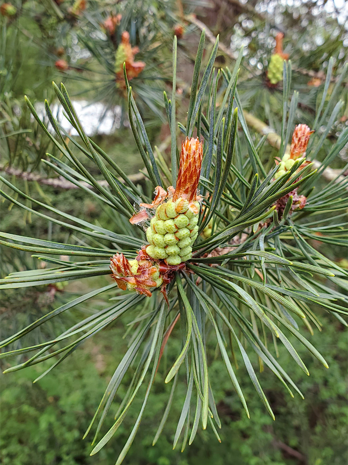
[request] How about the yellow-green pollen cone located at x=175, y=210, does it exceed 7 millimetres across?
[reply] Yes
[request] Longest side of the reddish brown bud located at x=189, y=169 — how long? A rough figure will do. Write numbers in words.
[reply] Seventeen millimetres
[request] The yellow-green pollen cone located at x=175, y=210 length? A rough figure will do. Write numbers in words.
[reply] Thirty-eight millimetres
